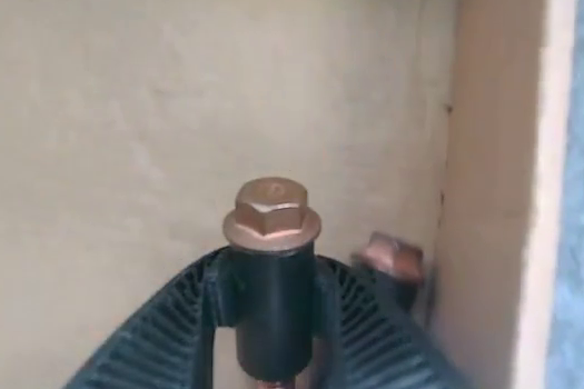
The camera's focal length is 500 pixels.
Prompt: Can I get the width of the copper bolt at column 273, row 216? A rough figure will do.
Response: about 20 mm

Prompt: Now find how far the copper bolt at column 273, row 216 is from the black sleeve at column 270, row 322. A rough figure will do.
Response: about 26 mm

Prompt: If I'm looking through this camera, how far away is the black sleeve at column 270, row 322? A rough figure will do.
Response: about 113 mm

